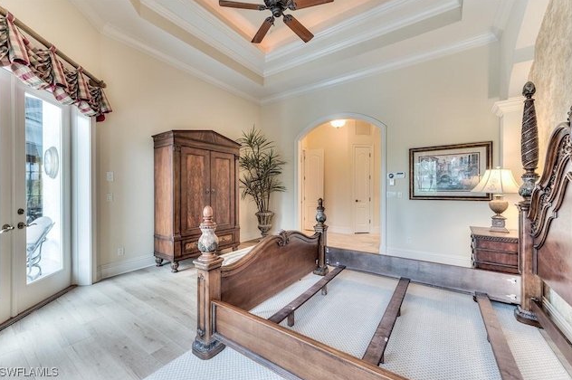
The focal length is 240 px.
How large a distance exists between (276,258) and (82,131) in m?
2.84

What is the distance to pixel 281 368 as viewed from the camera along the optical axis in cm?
131

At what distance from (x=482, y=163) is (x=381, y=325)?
10.6 ft

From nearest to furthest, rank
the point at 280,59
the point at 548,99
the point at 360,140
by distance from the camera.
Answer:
the point at 548,99 → the point at 280,59 → the point at 360,140

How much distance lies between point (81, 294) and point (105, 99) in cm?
231

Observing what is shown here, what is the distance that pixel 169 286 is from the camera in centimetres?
300

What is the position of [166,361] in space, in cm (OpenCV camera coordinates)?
(-83, 119, 169)

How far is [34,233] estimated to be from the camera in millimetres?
2494

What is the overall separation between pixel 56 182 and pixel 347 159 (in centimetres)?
589

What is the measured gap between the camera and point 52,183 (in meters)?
2.74

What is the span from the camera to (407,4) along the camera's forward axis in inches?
133

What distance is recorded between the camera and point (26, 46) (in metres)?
1.99

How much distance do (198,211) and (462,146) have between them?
4149 millimetres

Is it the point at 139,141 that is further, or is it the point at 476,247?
the point at 139,141

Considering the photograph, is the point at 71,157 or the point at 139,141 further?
the point at 139,141

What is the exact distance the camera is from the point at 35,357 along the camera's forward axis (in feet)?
5.68

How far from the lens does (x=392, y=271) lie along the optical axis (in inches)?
99.0

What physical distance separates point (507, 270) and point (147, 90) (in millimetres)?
5006

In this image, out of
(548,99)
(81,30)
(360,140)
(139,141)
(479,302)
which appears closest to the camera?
(479,302)

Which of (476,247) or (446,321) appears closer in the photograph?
(446,321)

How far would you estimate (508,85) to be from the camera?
3.14 metres

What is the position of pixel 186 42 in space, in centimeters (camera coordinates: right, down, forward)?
(-148, -220, 365)

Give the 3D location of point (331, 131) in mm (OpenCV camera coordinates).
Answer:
(1302, -1658, 6938)
